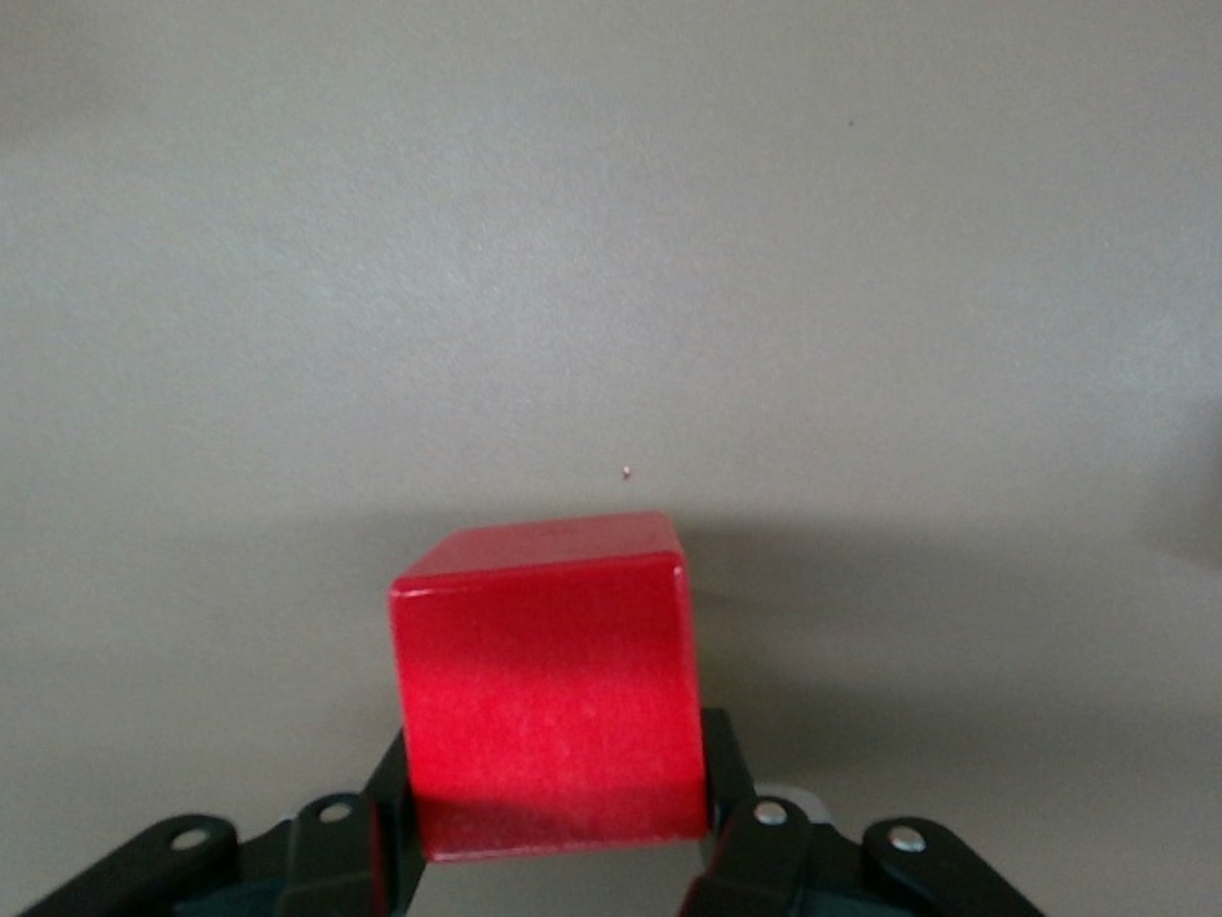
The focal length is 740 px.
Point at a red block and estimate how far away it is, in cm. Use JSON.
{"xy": [545, 650], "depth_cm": 12.4}
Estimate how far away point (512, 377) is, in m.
0.231
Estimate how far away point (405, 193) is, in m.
0.226
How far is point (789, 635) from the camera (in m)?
0.240
